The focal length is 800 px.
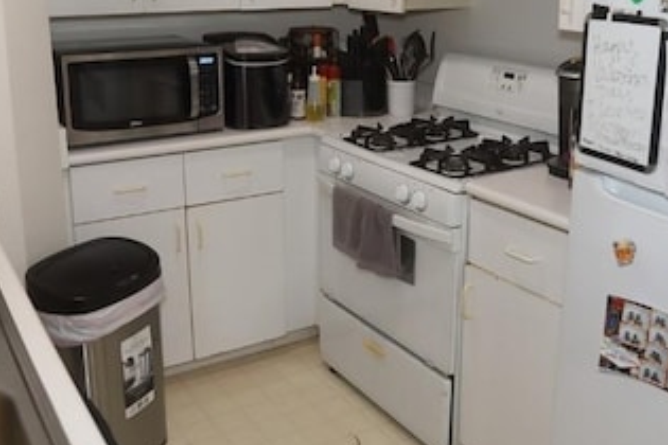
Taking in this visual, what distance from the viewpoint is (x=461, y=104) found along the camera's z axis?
3.05m

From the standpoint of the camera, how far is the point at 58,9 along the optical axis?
2748 millimetres

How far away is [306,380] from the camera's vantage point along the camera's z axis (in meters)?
3.18

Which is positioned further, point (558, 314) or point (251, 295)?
point (251, 295)

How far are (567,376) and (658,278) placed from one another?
0.39 metres

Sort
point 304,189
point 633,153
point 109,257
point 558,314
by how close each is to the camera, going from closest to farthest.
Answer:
point 633,153
point 558,314
point 109,257
point 304,189

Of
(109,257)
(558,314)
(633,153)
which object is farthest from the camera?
(109,257)

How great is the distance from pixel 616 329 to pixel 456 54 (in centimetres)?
175

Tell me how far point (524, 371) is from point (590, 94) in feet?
3.04

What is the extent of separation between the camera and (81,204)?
2711mm

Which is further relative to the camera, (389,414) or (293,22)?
(293,22)

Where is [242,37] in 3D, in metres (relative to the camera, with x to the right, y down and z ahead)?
(-0.36, -0.73, 3.13)

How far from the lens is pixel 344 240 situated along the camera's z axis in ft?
9.21

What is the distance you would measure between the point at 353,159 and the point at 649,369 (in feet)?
4.56

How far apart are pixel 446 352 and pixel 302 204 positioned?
0.92 m

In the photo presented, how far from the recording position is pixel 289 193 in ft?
10.2

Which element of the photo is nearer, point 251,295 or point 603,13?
point 603,13

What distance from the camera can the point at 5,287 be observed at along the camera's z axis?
5.59 ft

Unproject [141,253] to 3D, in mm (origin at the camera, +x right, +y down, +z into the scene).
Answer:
(-612, 94, 2591)

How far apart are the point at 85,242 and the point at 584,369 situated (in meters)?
1.63

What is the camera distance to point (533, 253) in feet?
7.07

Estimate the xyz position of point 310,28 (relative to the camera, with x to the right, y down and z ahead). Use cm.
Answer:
(-10, -82, 334)

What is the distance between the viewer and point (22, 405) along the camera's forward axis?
1306 millimetres
